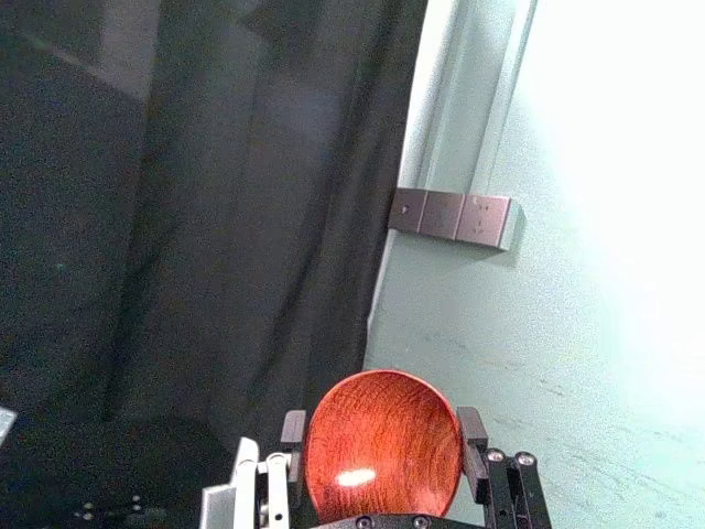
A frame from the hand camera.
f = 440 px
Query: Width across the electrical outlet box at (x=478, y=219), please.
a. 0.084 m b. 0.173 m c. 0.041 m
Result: a
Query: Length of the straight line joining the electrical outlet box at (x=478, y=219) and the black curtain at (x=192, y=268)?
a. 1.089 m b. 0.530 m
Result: b
